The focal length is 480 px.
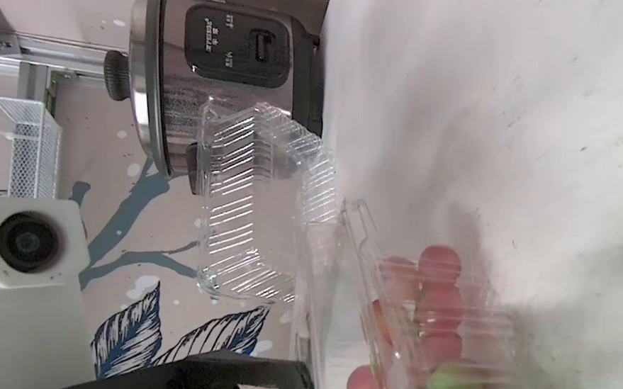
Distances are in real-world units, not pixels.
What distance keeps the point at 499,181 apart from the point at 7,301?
0.19m

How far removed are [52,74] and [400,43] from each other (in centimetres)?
66.3

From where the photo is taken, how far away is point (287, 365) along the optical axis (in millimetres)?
186

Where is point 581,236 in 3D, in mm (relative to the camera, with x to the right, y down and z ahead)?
(77, 10, 124)

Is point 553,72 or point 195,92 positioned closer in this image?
point 553,72

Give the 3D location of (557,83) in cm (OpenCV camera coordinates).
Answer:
(7.6, -3.3, 14.1)

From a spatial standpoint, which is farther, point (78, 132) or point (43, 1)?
point (78, 132)

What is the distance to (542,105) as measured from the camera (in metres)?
0.15

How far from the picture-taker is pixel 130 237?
80.6 cm

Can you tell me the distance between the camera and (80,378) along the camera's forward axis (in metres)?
0.23

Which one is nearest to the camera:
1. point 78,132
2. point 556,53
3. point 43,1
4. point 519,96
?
point 556,53

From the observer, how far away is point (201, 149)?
473 millimetres

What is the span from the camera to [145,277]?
2.607ft

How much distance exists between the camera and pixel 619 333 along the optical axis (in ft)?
0.35

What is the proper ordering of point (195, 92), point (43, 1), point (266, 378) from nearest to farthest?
point (266, 378)
point (195, 92)
point (43, 1)

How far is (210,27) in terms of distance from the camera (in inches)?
22.66

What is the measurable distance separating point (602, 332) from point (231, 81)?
508 millimetres

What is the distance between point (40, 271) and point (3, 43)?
0.70 meters

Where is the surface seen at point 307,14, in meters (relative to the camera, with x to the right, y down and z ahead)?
(0.006, -0.217, 0.696)

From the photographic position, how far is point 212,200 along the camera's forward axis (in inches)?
18.01

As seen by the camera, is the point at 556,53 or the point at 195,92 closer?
the point at 556,53

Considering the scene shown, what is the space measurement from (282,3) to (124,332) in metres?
0.48

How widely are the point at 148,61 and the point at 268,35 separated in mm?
123
